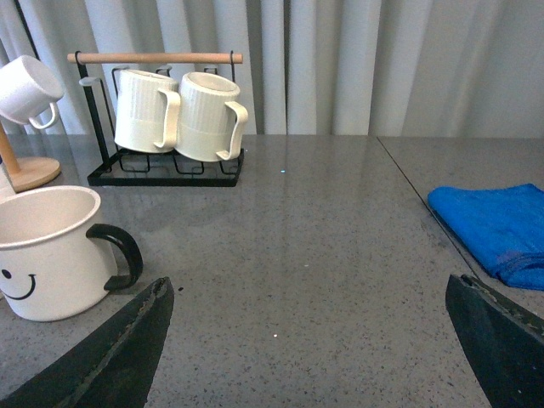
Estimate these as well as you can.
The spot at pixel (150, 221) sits 42 cm from the camera.
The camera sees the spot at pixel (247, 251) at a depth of 37 cm.
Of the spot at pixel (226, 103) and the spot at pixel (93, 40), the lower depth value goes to the spot at pixel (226, 103).
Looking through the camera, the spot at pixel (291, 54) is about 66 cm away.
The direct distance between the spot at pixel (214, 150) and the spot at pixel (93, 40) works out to 40 cm.
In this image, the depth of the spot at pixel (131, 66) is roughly 51 cm.
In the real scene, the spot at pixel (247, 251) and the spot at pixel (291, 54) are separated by 46 cm, point to point.
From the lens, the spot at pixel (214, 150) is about 46 cm away.
